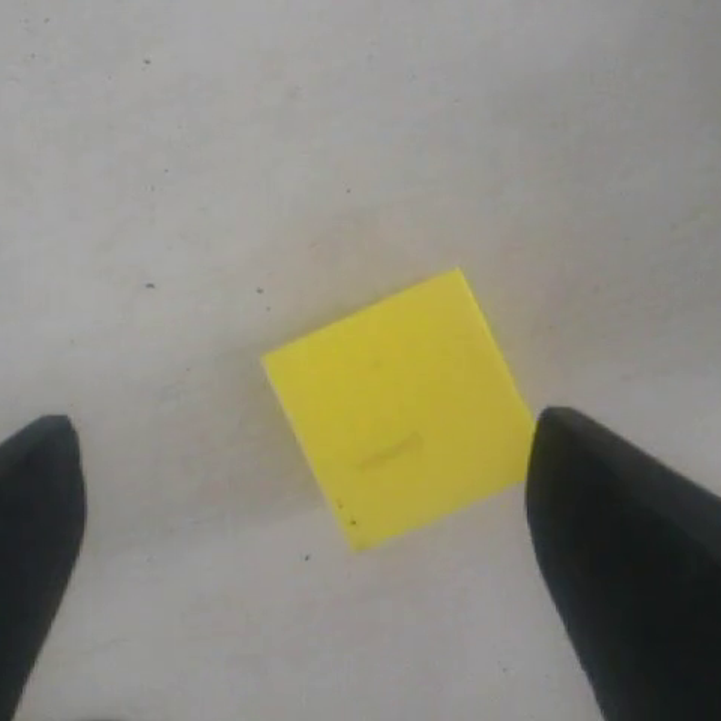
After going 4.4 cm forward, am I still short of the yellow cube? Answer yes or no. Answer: Yes.
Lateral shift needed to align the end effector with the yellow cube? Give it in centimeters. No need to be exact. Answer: right: 3
